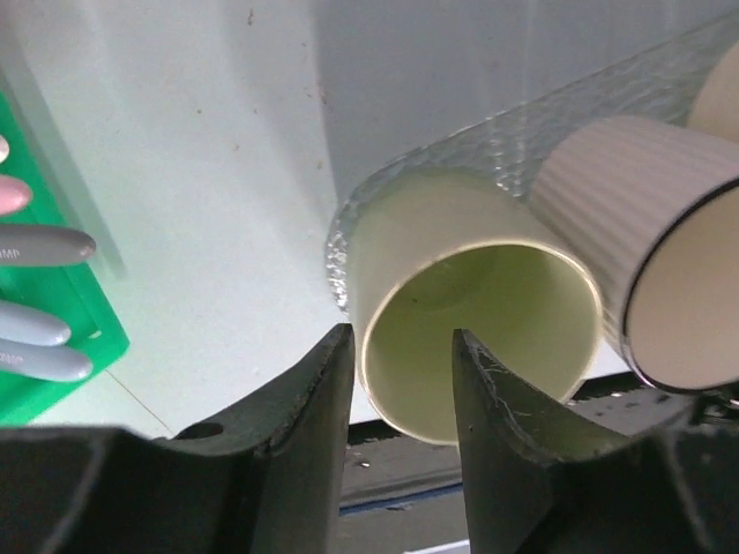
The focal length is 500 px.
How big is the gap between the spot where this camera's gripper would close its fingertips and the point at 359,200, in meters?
0.101

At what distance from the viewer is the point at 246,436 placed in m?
0.072

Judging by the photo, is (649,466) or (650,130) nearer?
(649,466)

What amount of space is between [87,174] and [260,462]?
200 mm

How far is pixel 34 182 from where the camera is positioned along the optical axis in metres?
0.187

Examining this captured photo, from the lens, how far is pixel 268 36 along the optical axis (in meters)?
0.196

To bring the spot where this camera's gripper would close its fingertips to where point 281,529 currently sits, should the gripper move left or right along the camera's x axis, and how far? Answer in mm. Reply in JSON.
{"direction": "left", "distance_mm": 22}

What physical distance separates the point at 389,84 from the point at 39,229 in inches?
5.43

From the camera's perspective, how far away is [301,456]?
7.7 centimetres

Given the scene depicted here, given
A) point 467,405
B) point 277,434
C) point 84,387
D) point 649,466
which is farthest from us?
point 84,387

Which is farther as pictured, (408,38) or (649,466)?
(408,38)

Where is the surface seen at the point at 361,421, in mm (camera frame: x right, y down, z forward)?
(-4, 87, 300)

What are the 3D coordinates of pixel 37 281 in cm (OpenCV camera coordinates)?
(-12.2, 0.1, 19.2)

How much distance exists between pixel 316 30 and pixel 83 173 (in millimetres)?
113

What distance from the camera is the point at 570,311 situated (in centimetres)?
18.1

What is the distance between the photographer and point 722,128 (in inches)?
8.01

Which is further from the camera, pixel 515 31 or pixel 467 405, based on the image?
pixel 515 31

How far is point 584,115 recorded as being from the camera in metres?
0.224

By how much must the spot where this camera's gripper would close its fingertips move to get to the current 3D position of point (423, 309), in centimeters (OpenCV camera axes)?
(1.7, -0.3, 10.0)

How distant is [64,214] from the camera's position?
0.222 m

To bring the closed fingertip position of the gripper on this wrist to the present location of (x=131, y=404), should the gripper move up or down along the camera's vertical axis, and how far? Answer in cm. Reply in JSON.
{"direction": "down", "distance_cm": 4.9}

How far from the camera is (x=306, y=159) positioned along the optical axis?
221 mm

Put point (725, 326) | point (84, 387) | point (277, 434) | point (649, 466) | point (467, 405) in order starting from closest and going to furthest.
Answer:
point (649, 466)
point (277, 434)
point (467, 405)
point (725, 326)
point (84, 387)

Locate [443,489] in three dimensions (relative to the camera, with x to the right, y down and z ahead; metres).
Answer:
(0.051, 0.146, 0.336)

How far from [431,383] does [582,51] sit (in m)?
0.159

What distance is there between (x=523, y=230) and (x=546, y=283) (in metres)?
0.047

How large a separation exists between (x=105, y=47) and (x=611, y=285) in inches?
8.00
